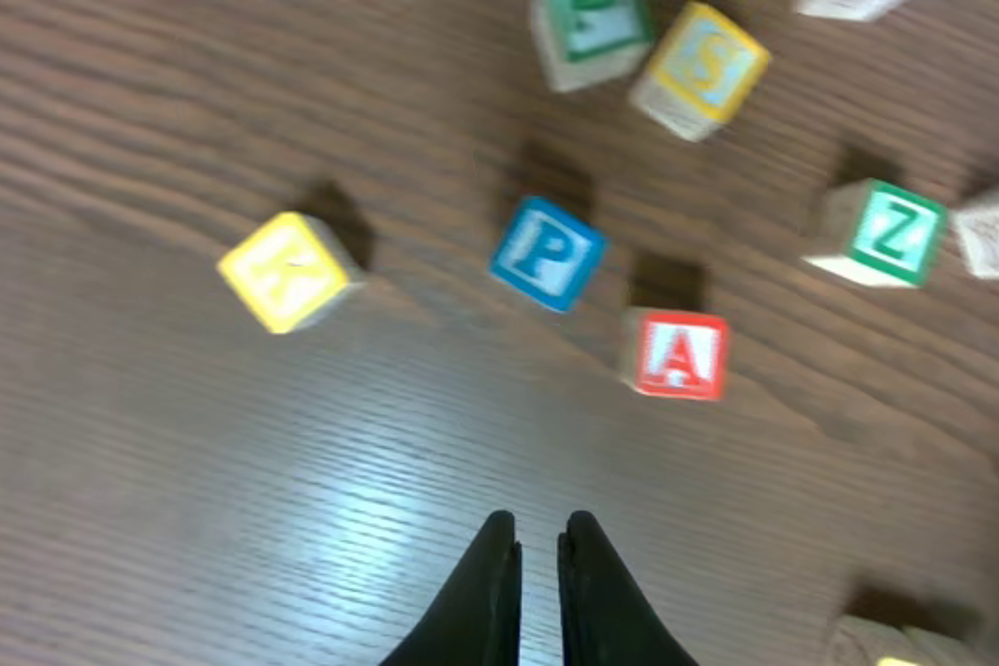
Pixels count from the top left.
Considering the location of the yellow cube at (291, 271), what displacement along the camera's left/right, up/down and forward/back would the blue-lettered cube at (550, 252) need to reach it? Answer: 8.5 cm left; 0.7 cm down; 0.6 cm back.
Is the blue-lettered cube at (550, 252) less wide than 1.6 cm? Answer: Nope.
